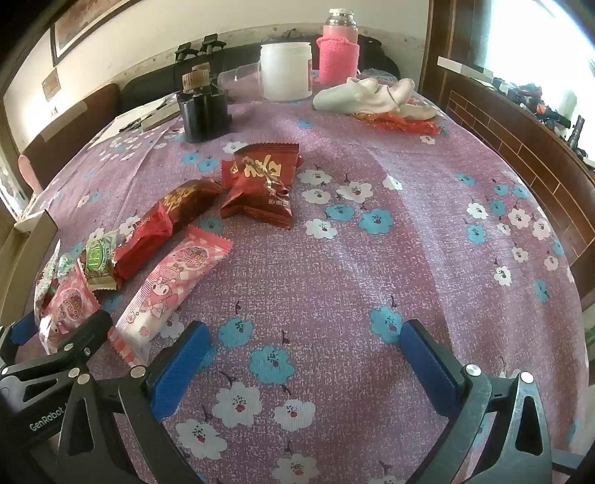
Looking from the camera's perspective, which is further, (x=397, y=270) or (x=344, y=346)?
(x=397, y=270)

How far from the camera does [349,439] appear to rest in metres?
0.080

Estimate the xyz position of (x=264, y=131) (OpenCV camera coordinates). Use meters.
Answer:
(-0.044, -0.143, 0.233)

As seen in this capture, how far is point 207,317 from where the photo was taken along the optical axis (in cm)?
11.7

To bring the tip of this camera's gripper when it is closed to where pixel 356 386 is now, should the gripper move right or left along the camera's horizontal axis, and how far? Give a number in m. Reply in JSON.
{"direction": "right", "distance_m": 0.024}

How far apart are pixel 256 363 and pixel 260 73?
399 millimetres

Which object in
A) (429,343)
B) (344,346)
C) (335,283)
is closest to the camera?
(429,343)

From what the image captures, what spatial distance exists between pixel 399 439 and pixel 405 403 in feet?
0.065

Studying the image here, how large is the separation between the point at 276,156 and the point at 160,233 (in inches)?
3.96

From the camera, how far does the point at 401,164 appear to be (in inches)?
7.70

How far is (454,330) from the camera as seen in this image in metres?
0.108

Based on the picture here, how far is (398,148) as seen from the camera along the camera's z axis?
21.1 centimetres

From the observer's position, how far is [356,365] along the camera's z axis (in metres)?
0.102

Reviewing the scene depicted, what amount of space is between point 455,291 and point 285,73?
0.363 meters

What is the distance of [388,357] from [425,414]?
1.56 inches

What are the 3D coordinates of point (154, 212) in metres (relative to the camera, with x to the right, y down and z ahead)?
(-0.117, -0.035, 0.150)

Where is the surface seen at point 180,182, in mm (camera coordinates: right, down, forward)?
(-119, -71, 191)

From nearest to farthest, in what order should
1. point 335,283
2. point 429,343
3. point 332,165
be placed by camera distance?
1. point 429,343
2. point 335,283
3. point 332,165

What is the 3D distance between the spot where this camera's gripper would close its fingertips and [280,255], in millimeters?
42

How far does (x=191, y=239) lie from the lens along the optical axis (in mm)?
133

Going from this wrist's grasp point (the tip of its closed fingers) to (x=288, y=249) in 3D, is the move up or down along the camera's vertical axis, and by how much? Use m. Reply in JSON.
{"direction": "up", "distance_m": 0.041}

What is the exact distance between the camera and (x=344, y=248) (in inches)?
5.59

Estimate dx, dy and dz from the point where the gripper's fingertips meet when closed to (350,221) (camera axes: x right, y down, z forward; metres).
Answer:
(0.031, -0.060, 0.026)

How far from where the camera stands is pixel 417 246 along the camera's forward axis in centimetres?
14.2

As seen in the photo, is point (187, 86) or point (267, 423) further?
point (187, 86)

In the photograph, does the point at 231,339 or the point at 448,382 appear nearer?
the point at 448,382

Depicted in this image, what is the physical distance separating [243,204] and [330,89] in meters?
0.210
